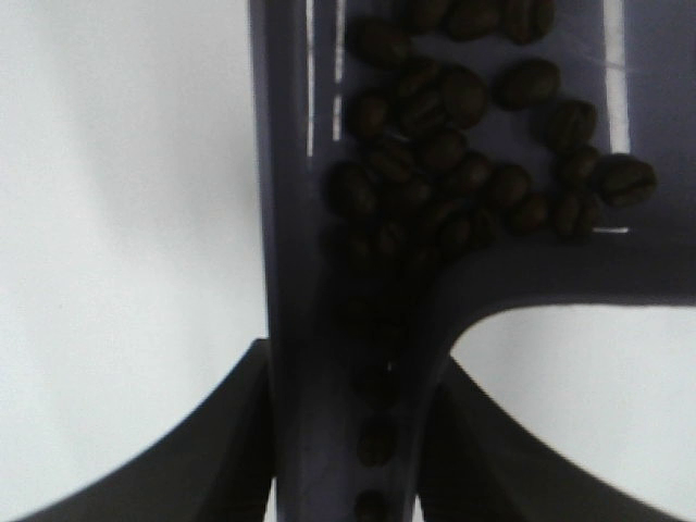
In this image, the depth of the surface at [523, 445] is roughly 7.8 cm.
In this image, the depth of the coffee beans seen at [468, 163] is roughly 10.7 cm.
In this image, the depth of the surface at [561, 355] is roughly 17.9 cm.
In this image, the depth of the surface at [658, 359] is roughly 17.9 cm.
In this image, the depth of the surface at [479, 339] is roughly 17.7 cm.
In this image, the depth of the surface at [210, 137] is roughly 14.9 cm.
